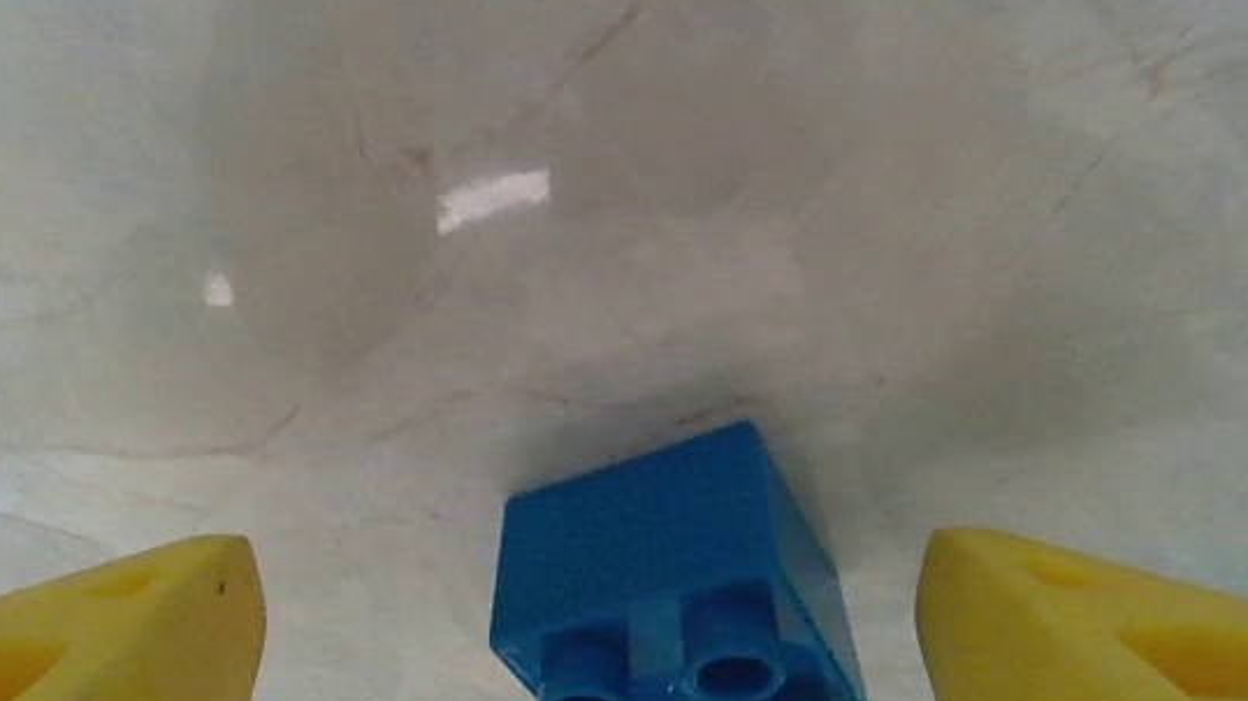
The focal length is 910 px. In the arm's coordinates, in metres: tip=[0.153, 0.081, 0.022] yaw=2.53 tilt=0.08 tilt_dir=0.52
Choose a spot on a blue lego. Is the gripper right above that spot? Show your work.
Blue lego: at (671, 625)
Where the gripper would land: (586, 579)
Gap right in the picture ≈ 0.008 m
Gap up in the picture ≈ -0.003 m
Picture right, in the arm's axes = (cos(yaw), sin(yaw)) = (cos(2.53), sin(2.53)) = (-0.819, 0.574)
Picture up, in the arm's axes = (-sin(yaw), cos(yaw)) = (-0.574, -0.819)
Move = gap right × picture right + gap up × picture up = 0.008 × (-0.819, 0.574) + (-0.003) × (-0.574, -0.819) = (-0.005, 0.007) m
New position = tip + move = (0.153, 0.081) + (-0.005, 0.007) = (0.148, 0.088) m
Distance to move = √((-0.005)² + 0.007²) = 0.009 m
Lined up (within 0.02 m)? 0.009 < 0.02, so yes
